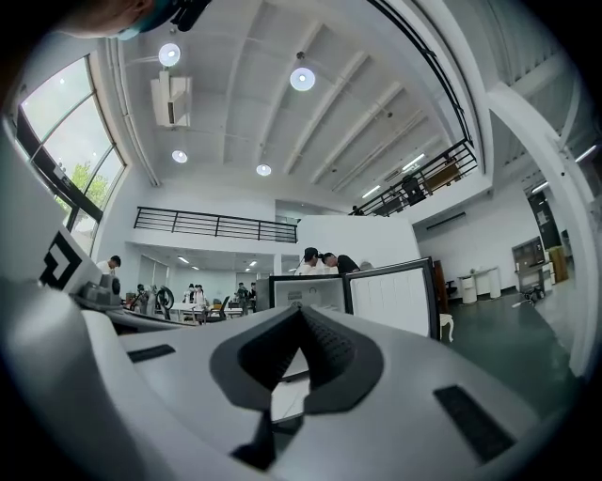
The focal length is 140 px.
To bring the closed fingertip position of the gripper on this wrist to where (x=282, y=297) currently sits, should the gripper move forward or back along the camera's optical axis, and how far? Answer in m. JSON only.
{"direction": "forward", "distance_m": 0.656}

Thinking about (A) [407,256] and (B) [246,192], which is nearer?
(A) [407,256]

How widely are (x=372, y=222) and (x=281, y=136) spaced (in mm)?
4183

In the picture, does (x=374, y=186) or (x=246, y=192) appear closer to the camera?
(x=246, y=192)

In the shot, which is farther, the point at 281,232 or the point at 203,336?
the point at 281,232

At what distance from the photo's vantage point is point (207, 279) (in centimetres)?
485.2

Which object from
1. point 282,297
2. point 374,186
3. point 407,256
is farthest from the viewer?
point 374,186

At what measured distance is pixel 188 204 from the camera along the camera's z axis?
13.572 ft

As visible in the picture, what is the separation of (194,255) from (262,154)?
4486mm

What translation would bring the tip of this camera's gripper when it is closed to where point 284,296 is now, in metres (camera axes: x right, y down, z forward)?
(-0.087, 0.280, 0.663)

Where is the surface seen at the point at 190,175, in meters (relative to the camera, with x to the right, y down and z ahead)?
(-4.217, -2.404, 4.347)

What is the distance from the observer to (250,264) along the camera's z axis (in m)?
5.295

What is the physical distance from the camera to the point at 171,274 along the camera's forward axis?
4265 millimetres

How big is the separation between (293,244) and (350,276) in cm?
466.9

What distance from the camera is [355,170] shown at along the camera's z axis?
559.2cm

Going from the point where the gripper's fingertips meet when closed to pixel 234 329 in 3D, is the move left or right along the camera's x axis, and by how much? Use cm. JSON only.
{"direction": "left", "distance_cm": 2.8}

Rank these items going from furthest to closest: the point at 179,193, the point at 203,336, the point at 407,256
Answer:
the point at 179,193, the point at 407,256, the point at 203,336

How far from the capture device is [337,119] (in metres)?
3.757

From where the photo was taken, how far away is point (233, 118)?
3.362 m

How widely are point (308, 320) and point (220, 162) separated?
252.97 inches

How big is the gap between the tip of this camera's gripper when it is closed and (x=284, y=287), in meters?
0.724

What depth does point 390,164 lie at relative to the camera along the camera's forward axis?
5135mm

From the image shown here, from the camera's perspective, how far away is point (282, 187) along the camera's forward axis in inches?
233.54

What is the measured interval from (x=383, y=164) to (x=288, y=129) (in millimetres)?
4127

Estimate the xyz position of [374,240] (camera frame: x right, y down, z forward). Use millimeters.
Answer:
(1418, 56, 2548)

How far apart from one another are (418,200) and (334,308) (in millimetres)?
3892

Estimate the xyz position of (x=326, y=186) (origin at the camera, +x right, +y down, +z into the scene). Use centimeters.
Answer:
(129.9, -260.5, 685.1)
